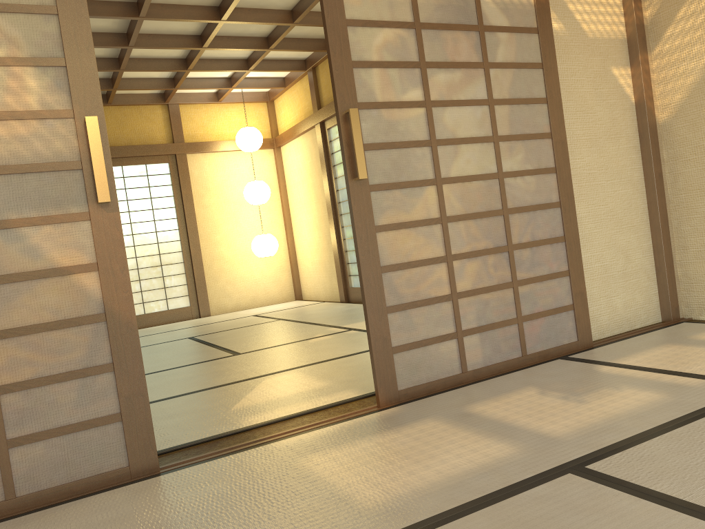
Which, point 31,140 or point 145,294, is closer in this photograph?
point 31,140

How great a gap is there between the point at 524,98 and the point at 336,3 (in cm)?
110

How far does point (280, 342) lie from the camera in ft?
16.2

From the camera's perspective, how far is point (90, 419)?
2.14m

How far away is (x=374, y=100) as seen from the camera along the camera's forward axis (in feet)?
8.85

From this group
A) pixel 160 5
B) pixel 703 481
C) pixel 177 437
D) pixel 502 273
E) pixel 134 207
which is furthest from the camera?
pixel 134 207

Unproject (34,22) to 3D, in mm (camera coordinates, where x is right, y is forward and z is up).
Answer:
(-1092, 2095, 830)

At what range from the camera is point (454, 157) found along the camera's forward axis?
289 cm

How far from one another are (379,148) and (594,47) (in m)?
1.65

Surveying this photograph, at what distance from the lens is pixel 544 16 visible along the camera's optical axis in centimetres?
316

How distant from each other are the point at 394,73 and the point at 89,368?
5.77ft

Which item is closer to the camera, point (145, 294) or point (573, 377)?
point (573, 377)

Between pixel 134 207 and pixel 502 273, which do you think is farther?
pixel 134 207

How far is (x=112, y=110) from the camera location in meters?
7.87

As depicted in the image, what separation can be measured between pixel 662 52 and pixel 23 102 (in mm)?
3326

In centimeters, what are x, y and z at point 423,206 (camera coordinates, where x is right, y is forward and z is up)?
(32, 280, 26)

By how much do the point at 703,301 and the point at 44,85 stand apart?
351 cm

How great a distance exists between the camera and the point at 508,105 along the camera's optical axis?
10.00 ft

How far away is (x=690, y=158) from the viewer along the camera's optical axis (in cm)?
348

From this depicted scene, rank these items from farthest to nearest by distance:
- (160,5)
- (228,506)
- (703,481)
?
(160,5), (228,506), (703,481)

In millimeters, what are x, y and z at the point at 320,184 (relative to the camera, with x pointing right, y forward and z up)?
(-409, 7809, 1026)

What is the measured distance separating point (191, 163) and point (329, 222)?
7.22 ft

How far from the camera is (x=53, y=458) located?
2080 millimetres
